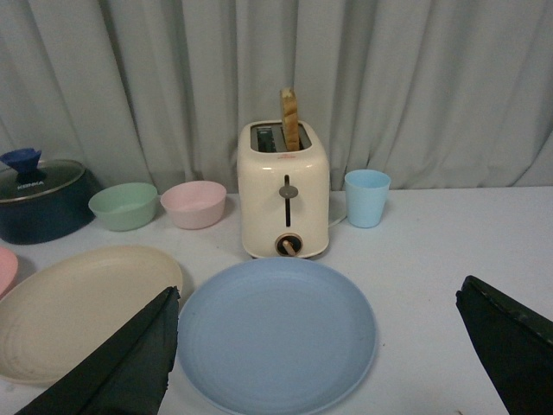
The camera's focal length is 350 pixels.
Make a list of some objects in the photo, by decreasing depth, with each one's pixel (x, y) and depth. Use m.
- green bowl: [130, 206], 0.685 m
- pink bowl: [197, 204], 0.683 m
- gray curtain: [422, 93], 0.603 m
- dark blue pot: [47, 207], 0.569 m
- light blue cup: [366, 191], 0.561 m
- pink bowl: [9, 261], 0.518 m
- bread slice: [289, 102], 0.489 m
- cream toaster: [284, 194], 0.438 m
- beige plate: [53, 320], 0.433 m
- blue plate: [277, 335], 0.404 m

